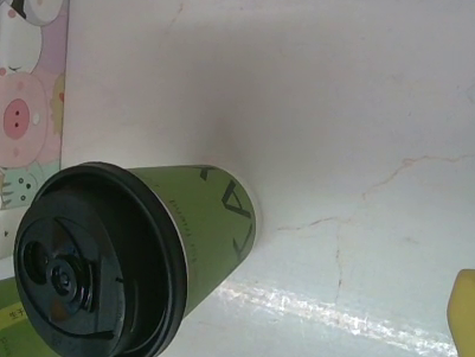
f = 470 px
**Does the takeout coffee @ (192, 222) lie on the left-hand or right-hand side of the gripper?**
left

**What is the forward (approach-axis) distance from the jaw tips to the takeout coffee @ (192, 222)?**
9.5cm

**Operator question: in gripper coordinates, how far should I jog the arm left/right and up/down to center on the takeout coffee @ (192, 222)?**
left by 1.1cm and down by 5.7cm

